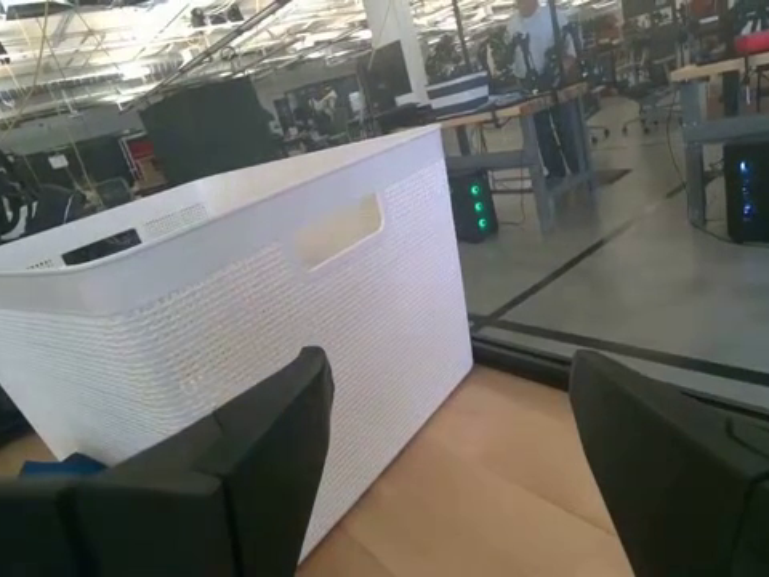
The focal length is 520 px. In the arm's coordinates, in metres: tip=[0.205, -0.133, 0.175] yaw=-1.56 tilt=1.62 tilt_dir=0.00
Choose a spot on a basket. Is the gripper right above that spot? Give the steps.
Basket: pixel (218, 353)
Going straight down, the gripper lands: below the image
Gap right in the image ≈ -0.123 m
Gap up in the image ≈ 0.148 m
Image right, in the arm's axes = (cos(yaw), sin(yaw)) = (cos(-1.56), sin(-1.56)) = (0.011, -1.000)
Image up, in the arm's axes = (-sin(yaw), cos(yaw)) = (1.000, 0.011)
Move = gap right × image right + gap up × image up = -0.123 × (0.011, -1.000) + 0.148 × (1.000, 0.011) = (0.147, 0.125) m
Target = tip + move = (0.205, -0.133) + (0.147, 0.125) = (0.352, -0.008) m
Length of the move = √(0.147² + 0.125²) = 0.193 m
Lined up (within 0.02 m)? 0.193 ≥ 0.02, so no
